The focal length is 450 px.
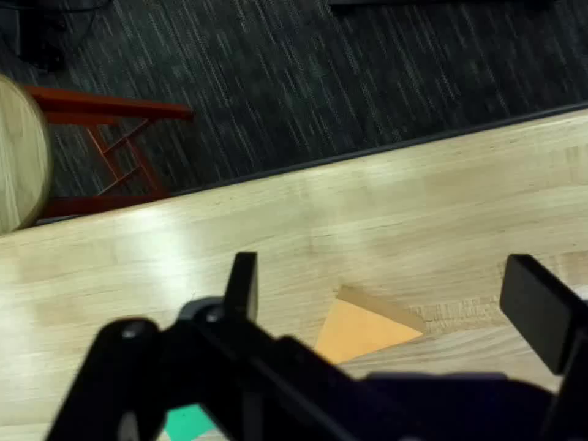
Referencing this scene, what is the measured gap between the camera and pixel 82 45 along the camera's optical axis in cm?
148.5

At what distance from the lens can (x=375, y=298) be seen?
0.382 metres

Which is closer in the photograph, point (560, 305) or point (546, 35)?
point (560, 305)

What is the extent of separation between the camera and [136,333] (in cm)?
10.3

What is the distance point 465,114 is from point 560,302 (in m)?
1.211

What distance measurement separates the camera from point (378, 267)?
0.383 metres

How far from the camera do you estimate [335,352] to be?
0.362m

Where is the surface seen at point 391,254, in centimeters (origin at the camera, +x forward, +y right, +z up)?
(37.9, 8.3, -2.9)

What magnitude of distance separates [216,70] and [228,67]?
3.9 centimetres

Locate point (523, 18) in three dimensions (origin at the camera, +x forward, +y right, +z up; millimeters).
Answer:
(1159, 597, 524)

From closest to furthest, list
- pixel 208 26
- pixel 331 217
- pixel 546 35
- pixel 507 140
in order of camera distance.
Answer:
pixel 507 140 < pixel 331 217 < pixel 546 35 < pixel 208 26

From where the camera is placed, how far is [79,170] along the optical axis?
1542 millimetres

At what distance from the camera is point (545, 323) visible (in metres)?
0.133

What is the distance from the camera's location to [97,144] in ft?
4.507

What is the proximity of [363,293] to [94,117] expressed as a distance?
1.182 meters

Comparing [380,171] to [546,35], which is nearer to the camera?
[380,171]

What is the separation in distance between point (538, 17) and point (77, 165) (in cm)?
146.1

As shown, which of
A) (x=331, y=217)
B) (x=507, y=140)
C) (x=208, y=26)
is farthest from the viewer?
(x=208, y=26)

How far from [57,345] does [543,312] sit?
48.5 centimetres

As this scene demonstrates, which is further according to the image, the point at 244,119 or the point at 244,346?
the point at 244,119

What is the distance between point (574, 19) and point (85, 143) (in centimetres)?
148.6

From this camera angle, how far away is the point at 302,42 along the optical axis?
130.6 centimetres

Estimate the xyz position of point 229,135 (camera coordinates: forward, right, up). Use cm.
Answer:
(139.8, -20.0, 26.4)
